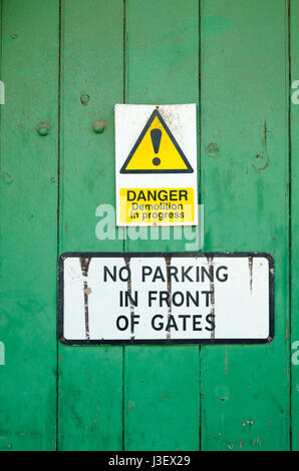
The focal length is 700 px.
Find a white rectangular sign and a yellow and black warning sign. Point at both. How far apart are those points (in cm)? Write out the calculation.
White rectangular sign: at (167, 299), depth ≈ 173.6 cm
Yellow and black warning sign: at (156, 164), depth ≈ 173.2 cm
Offset across the image ≈ 33.3 cm
Depth offset = 173.6 - 173.2 = 0.4 cm
Total distance = sqrt(offset across the image^2 + depth offset^2) = sqrt(33.3^2 + 0.4^2) = 33.3 cm
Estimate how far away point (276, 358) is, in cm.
174.1
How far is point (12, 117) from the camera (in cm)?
175.6
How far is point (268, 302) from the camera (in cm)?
174.0
